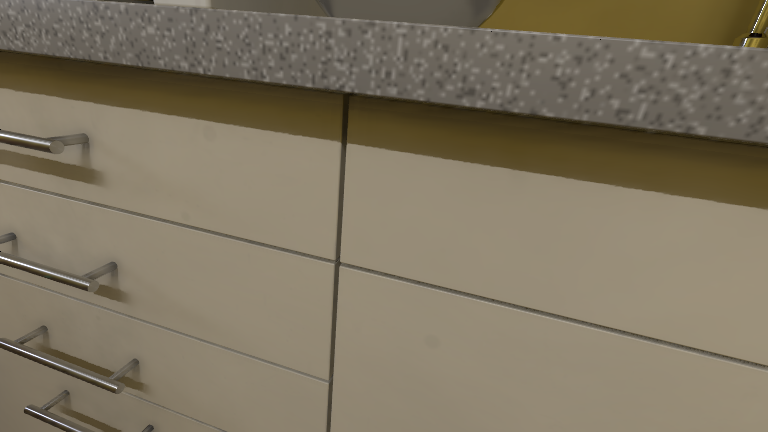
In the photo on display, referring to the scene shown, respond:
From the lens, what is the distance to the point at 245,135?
11.40 inches

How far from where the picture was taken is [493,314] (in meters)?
0.281

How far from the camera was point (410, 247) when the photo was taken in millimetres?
282

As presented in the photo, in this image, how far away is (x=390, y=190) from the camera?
10.61 inches

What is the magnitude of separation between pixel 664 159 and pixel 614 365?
0.158 m

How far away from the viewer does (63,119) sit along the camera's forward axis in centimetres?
34.2

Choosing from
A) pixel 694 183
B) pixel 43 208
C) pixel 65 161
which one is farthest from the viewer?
pixel 43 208

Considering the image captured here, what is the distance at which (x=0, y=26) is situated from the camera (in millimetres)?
272

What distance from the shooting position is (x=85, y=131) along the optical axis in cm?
33.9

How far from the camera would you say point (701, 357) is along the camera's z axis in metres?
0.246

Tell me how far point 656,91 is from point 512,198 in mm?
99

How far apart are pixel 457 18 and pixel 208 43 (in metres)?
0.218

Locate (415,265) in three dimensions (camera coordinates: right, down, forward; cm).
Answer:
(2.6, 4.1, 28.6)

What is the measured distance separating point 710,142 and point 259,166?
309mm

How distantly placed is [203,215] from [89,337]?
0.302 meters

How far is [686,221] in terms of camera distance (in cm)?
22.0

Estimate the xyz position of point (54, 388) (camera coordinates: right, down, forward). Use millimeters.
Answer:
(-512, 268, 543)

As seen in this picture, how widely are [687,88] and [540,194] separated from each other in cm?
9.4

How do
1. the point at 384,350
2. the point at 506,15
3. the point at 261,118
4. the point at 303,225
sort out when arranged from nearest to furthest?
the point at 261,118 < the point at 303,225 < the point at 384,350 < the point at 506,15

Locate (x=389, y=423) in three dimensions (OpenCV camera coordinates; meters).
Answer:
(0.006, 0.213, 0.358)

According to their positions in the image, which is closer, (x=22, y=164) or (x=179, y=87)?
(x=179, y=87)

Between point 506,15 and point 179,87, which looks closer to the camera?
point 179,87

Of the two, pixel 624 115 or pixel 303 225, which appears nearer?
pixel 624 115
